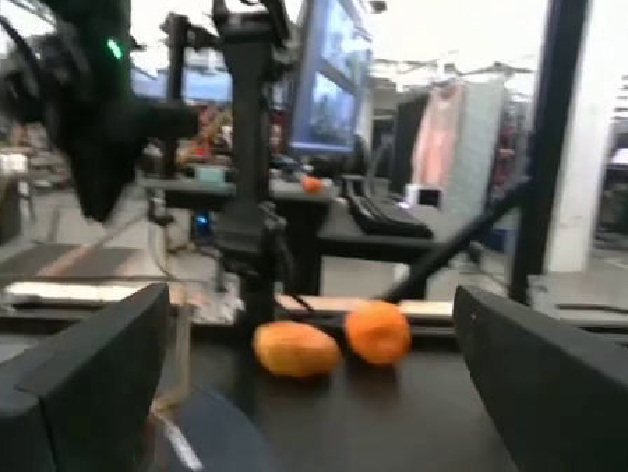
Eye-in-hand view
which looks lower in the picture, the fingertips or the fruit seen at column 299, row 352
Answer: The fruit seen at column 299, row 352.
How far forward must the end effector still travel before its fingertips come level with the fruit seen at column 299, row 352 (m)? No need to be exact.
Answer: 0.32 m.
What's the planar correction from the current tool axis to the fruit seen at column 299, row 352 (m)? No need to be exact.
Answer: Right: 0.02 m / down: 0.25 m.
